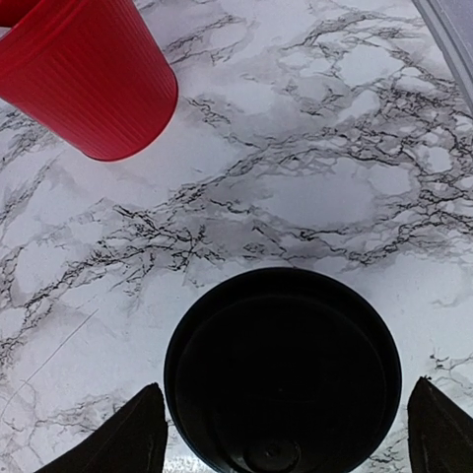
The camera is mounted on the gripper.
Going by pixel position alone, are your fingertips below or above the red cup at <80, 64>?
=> below
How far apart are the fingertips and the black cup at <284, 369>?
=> 1.2 centimeters
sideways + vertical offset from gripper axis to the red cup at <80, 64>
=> 11.0 centimeters left and 10.6 centimeters up
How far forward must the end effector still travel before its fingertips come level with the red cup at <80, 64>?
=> 11.0 centimeters
